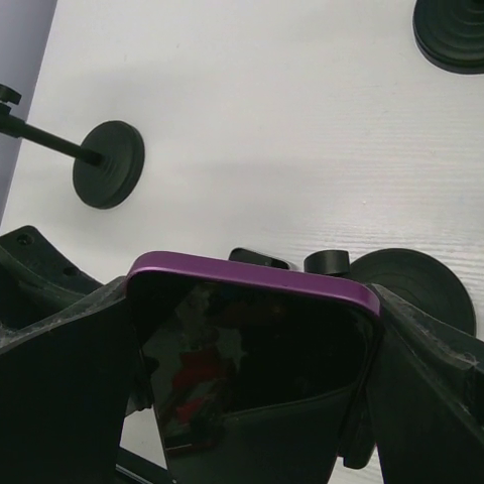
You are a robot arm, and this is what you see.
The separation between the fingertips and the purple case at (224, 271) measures 0.039 m.
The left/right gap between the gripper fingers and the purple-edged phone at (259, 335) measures 0.003 m right.
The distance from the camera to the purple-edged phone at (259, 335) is 0.119 m.
